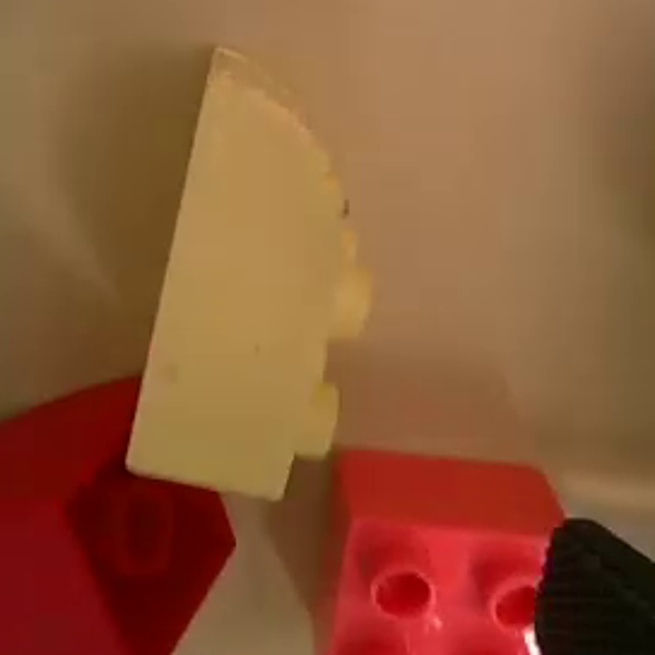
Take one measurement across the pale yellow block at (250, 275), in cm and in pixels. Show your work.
True span ~ 2.5 cm
Endpoints: (168, 258), (369, 300)
Span in pixels = sqrt((369 - 168)**2 + (300 - 258)**2) = 205 px
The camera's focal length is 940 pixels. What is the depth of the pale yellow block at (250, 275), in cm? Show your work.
Distance from the camera = focal length * true span / span in pixels = 940 * 2.5 / 205 = 11.5 cm
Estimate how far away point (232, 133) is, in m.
0.104
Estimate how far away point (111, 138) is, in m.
0.138
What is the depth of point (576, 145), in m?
0.134
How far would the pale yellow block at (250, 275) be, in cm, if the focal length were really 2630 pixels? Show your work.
Distance from the camera = focal length * true span / span in pixels = 2630 * 2.5 / 205 = 32.1 cm
